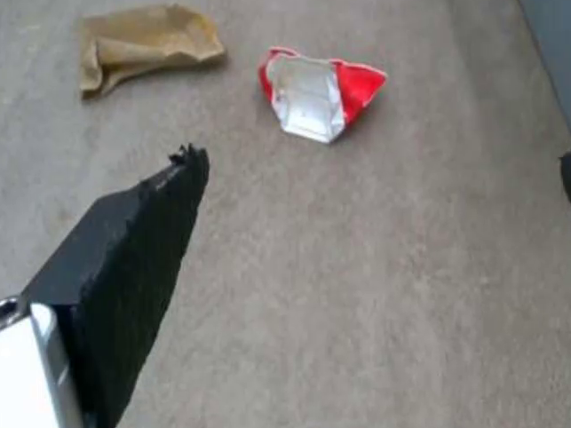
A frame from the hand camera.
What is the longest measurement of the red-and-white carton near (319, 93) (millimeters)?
136 mm

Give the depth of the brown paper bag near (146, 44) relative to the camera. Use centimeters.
54.7 cm

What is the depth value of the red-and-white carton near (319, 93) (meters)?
0.499 m

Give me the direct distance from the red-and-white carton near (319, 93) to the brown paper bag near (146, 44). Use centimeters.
23.5 cm

